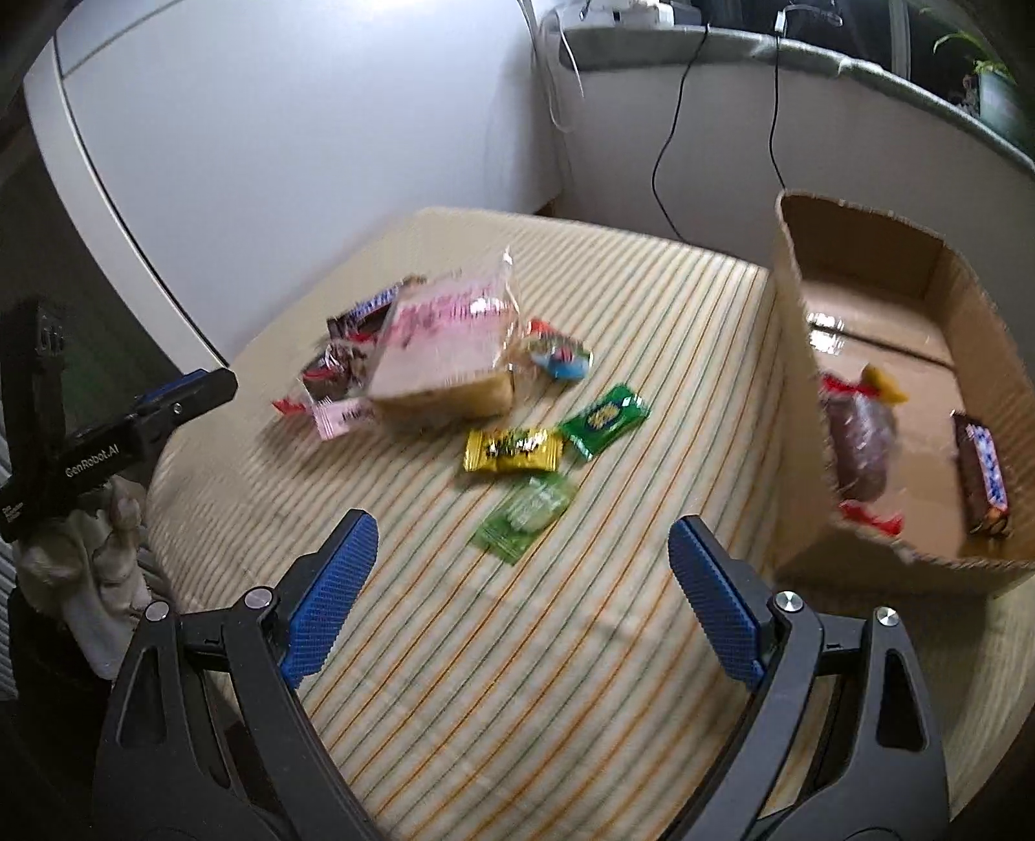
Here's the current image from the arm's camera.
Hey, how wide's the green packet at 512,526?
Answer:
roughly 2.3 centimetres
